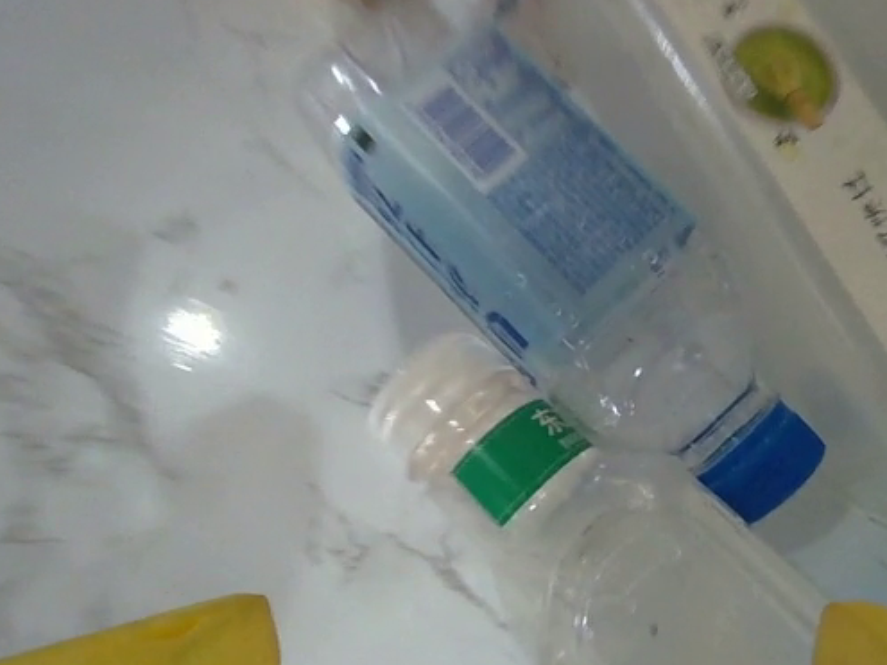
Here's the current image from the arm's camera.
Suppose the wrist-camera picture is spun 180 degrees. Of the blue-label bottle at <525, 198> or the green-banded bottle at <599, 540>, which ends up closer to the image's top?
The green-banded bottle.
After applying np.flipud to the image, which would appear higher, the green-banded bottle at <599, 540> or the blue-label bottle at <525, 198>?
The green-banded bottle.
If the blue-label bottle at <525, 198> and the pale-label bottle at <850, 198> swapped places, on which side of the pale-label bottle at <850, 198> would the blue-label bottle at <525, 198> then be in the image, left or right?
Right.
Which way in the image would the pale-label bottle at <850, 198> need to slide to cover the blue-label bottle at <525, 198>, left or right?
Left.
